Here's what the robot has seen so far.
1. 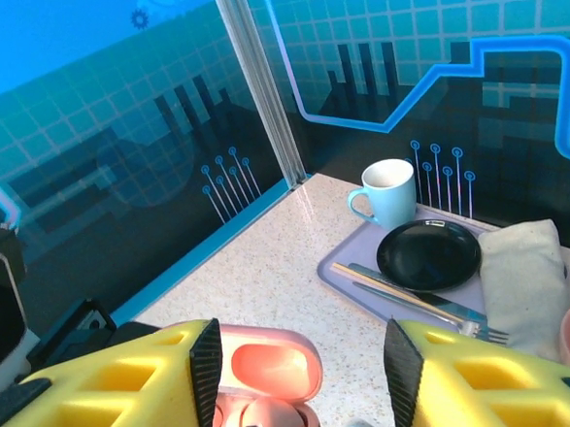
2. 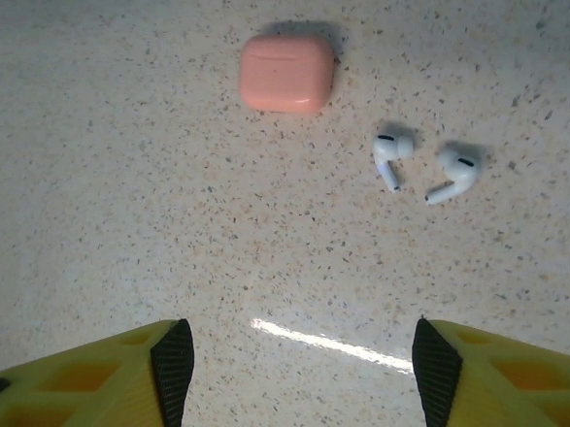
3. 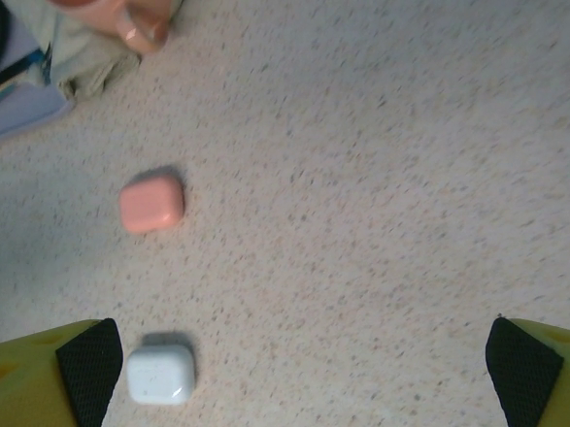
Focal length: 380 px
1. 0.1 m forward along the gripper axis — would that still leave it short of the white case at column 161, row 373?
yes
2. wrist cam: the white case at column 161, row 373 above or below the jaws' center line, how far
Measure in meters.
Jog 0.181 m down.
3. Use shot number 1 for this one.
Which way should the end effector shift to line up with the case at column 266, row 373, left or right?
The case at column 266, row 373? left.
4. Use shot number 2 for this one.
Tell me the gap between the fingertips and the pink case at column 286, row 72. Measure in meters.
The gap is 0.163 m.
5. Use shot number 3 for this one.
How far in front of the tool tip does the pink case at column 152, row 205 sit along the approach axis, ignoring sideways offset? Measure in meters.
Around 0.208 m to go.
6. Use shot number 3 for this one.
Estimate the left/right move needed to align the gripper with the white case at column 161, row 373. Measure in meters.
Maybe 0.107 m to the left.
